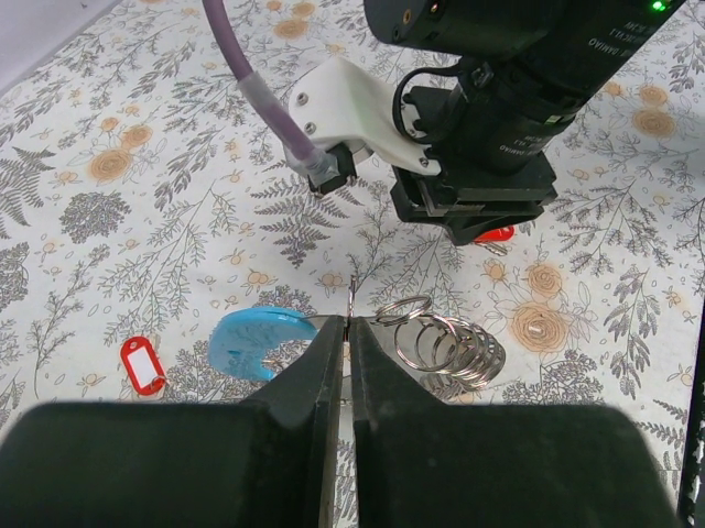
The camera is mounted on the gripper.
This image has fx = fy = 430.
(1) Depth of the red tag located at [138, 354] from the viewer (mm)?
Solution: 314 mm.
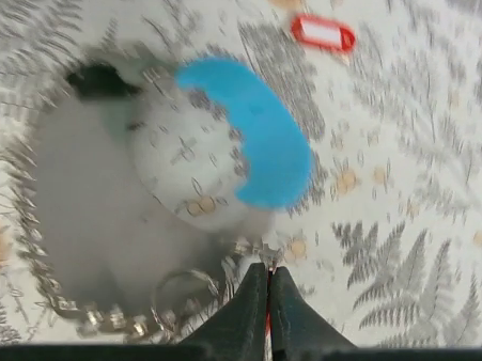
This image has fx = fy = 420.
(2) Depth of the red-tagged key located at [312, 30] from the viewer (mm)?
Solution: 286 mm.
